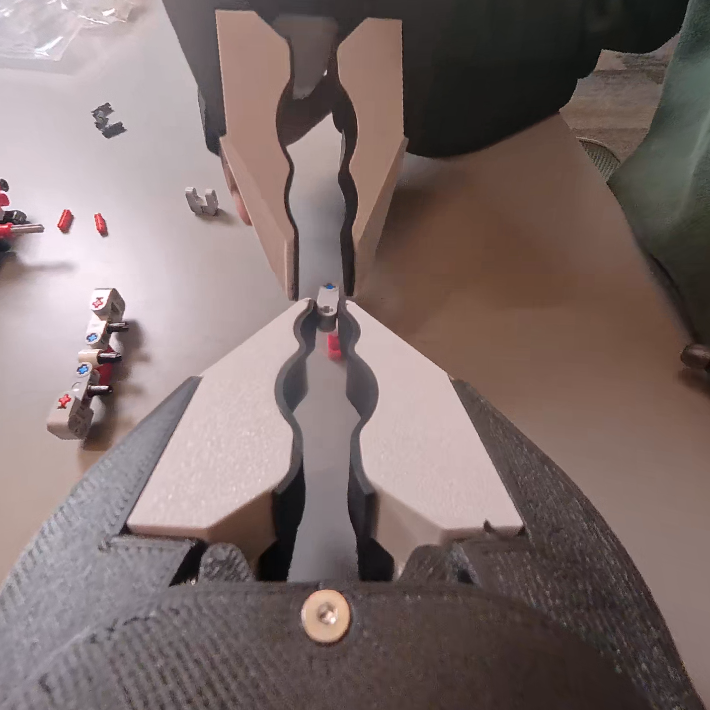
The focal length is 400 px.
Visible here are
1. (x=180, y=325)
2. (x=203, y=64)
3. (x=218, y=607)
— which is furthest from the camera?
(x=180, y=325)

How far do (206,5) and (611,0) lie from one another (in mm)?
273

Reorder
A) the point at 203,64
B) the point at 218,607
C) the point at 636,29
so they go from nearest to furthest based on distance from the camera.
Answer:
the point at 218,607 < the point at 203,64 < the point at 636,29

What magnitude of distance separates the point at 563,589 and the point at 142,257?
0.237 metres

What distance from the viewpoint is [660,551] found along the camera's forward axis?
0.159 metres

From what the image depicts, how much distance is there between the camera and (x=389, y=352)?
106 mm

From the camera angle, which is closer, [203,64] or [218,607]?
[218,607]

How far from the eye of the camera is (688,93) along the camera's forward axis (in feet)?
0.770

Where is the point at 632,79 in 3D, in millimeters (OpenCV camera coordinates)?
(1288, -1295, 1929)

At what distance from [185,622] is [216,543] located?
0.046 feet

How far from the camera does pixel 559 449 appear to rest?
0.177 meters

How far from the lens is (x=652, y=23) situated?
27.0 cm

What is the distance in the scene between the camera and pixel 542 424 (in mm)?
183

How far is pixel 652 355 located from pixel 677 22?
0.779 ft

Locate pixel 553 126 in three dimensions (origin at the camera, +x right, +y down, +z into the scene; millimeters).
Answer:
(149, -174, 309)

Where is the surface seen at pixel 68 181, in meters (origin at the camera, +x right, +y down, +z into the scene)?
(-0.191, -0.116, 0.249)

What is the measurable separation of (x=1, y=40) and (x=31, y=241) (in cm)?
27.5

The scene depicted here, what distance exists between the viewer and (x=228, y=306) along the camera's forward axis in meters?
0.205

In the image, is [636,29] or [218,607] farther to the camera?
[636,29]

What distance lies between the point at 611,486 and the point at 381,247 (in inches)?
6.24

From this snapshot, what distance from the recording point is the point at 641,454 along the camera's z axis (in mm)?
179

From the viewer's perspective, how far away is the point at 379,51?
145mm
